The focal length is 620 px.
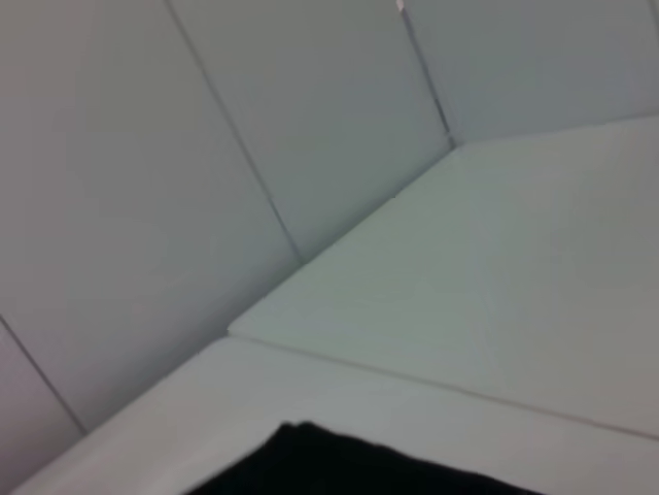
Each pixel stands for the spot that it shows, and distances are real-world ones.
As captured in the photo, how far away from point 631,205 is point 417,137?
1.532 ft

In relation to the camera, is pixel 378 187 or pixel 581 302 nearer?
pixel 581 302

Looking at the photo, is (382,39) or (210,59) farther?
(382,39)

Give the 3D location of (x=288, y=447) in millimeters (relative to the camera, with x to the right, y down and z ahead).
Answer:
(-41, 172, 544)

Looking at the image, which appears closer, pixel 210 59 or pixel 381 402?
pixel 381 402

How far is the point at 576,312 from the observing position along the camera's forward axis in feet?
1.814

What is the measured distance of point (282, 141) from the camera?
3.056 ft

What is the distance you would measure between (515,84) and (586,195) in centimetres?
30.5

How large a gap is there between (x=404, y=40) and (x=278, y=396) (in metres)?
0.672

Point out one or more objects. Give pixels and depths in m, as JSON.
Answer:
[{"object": "black cloth", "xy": [340, 464], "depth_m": 0.495}]

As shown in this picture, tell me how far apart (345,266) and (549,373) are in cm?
40.9

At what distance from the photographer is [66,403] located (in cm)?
77.9

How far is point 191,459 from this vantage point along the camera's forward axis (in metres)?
0.595

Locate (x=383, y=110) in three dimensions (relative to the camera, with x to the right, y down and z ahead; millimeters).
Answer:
(80, -230, 1040)

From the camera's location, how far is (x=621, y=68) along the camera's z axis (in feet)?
2.849

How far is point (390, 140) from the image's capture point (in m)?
1.057

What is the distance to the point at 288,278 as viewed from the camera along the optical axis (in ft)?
2.992

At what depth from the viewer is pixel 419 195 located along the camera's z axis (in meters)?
1.006
